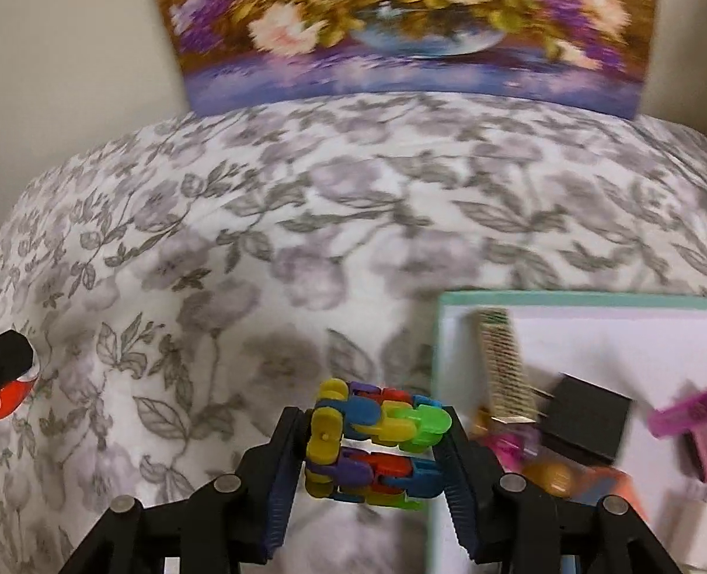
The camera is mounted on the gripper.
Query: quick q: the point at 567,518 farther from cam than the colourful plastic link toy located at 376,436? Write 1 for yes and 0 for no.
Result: 0
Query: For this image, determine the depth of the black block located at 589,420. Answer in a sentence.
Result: I'd say 0.149 meters.
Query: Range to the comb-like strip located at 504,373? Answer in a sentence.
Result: It's 0.166 meters away.
